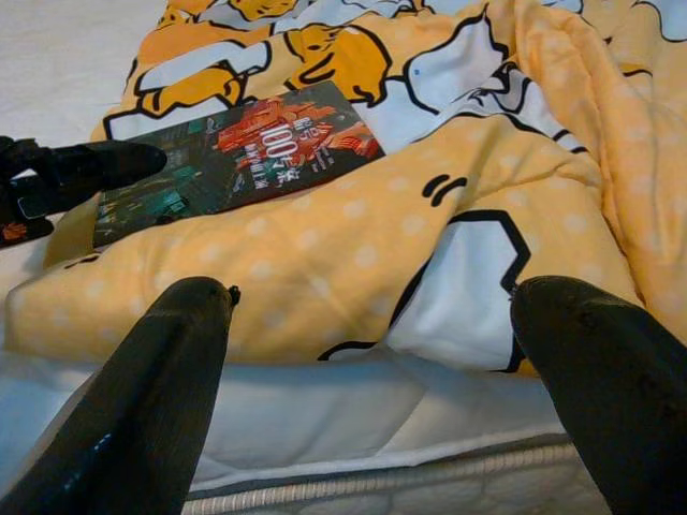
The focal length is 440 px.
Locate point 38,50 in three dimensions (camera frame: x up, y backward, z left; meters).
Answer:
(0.268, -0.573, 0.403)

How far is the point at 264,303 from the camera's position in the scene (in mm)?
208

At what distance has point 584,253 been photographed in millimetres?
210

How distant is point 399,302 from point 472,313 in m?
0.034

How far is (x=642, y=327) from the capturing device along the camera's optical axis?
0.070 metres

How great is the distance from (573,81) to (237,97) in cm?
26.8

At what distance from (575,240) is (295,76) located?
0.283 m

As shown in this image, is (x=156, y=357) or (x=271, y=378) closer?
(x=156, y=357)

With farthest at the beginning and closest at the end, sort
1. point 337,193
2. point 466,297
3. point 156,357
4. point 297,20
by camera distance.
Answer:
1. point 297,20
2. point 337,193
3. point 466,297
4. point 156,357

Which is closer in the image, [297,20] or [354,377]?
[354,377]

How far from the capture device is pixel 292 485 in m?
0.260

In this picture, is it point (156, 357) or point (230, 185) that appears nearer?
point (156, 357)

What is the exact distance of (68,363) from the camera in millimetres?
242

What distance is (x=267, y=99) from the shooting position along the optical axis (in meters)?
0.367

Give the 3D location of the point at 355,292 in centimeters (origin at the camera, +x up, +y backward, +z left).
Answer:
(-1.8, -20.3, -0.6)

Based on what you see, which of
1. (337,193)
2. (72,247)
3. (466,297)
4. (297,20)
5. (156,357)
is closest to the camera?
(156,357)

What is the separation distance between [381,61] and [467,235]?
234mm

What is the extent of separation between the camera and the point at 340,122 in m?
0.323

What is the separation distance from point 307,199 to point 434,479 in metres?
0.186

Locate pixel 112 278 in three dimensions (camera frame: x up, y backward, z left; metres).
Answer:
(-0.013, -0.226, 0.120)

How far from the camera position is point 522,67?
31.6cm

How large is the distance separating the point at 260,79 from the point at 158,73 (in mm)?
123

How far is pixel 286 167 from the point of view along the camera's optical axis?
0.970ft
